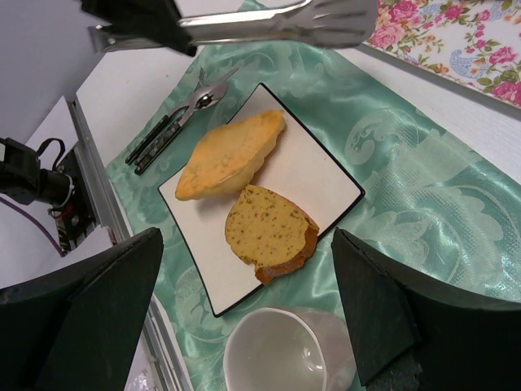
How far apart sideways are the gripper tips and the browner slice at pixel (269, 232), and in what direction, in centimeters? 1.4 to the right
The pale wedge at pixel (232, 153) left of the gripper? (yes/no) yes
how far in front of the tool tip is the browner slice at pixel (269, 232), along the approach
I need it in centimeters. 10.7
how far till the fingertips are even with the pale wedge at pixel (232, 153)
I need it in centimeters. 19.6
